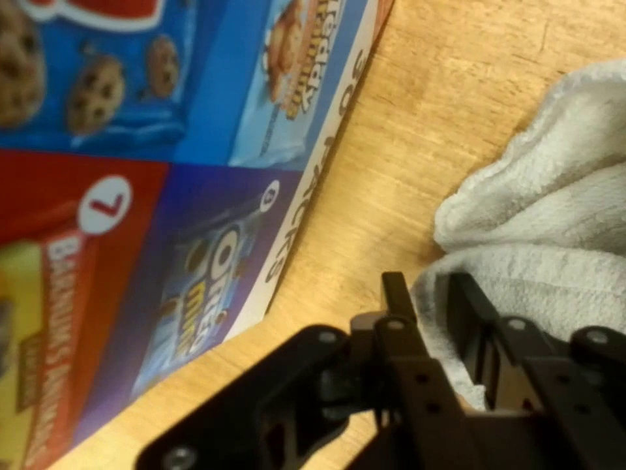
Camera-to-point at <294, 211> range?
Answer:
19.3 cm.
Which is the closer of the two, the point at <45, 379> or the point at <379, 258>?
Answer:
The point at <45, 379>.
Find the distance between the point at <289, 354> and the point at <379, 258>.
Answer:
11.2 cm.
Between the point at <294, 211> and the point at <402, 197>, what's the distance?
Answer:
5.1 cm.
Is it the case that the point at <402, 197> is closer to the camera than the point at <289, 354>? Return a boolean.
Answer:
False
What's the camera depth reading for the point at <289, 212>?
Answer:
18.7 cm.
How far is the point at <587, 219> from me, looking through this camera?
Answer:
17.1 cm.
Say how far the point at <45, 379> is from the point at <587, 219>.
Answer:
17.3 cm.
